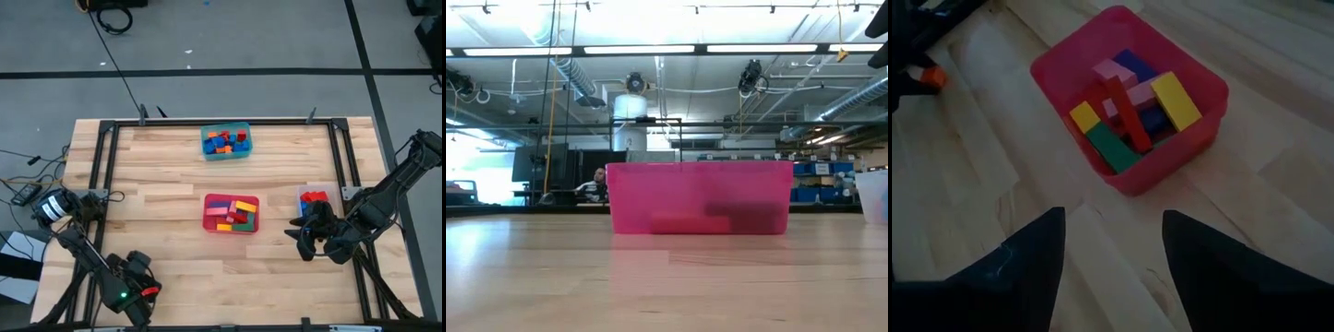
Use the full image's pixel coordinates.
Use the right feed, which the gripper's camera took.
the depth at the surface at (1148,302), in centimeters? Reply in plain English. The surface at (1148,302) appears at a camera distance of 25 centimeters.
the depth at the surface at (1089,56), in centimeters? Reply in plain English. The surface at (1089,56) appears at a camera distance of 36 centimeters.
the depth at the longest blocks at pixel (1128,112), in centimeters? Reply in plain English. The longest blocks at pixel (1128,112) appears at a camera distance of 29 centimeters.
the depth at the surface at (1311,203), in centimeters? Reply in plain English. The surface at (1311,203) appears at a camera distance of 25 centimeters.
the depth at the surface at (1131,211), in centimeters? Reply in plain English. The surface at (1131,211) appears at a camera distance of 29 centimeters.
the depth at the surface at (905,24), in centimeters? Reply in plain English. The surface at (905,24) appears at a camera distance of 37 centimeters.
